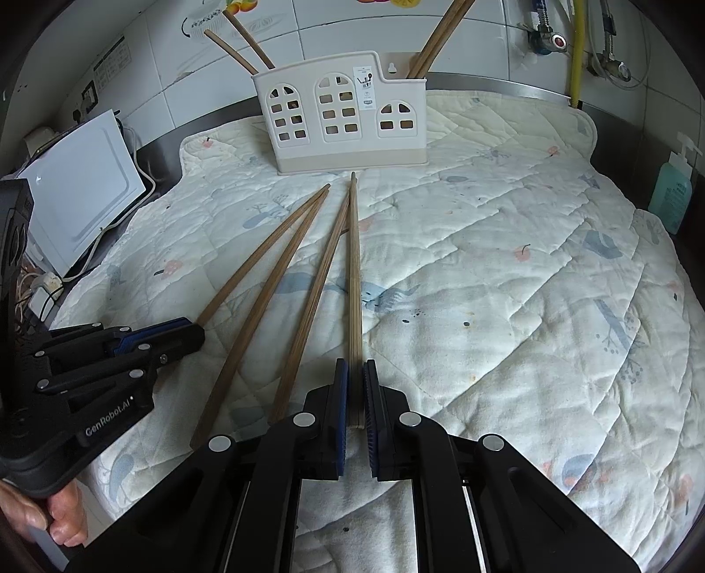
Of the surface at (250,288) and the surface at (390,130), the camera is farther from the surface at (390,130).
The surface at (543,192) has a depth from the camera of nine inches.
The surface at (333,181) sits eleven inches from the camera.
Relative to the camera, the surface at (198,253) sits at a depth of nine inches.
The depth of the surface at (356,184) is ten inches.
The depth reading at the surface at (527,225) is seven inches.
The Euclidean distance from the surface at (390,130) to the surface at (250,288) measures nine inches.
